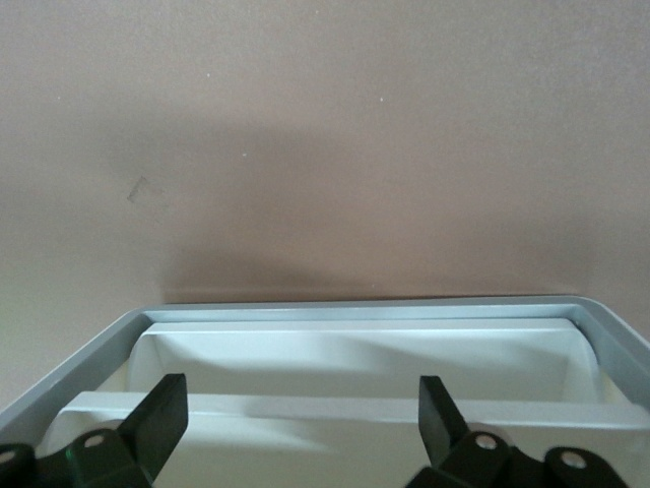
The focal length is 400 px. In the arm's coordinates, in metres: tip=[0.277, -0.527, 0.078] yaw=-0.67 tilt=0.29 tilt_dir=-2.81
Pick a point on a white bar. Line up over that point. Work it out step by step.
White bar: at (335, 408)
Spot straight below the gripper: (330, 313)
Error right in the picture ≈ 0.014 m
Error up in the picture ≈ -0.004 m
Picture right, in the arm's axes = (cos(yaw), sin(yaw)) = (cos(-0.67), sin(-0.67)) = (0.784, -0.621)
Picture up, in the arm's axes = (-sin(yaw), cos(yaw)) = (0.621, 0.784)
Move = error right · picture right + error up · picture up = 0.014 · (0.784, -0.621) + (-0.004) · (0.621, 0.784) = (0.008, -0.012) m
Target = tip + move = (0.277, -0.527) + (0.008, -0.012) = (0.285, -0.539) m
Distance to move = √(0.008² + (-0.012)²) = 0.014 m
Lined up already (within 0.02 m)? 0.014 < 0.02, so yes
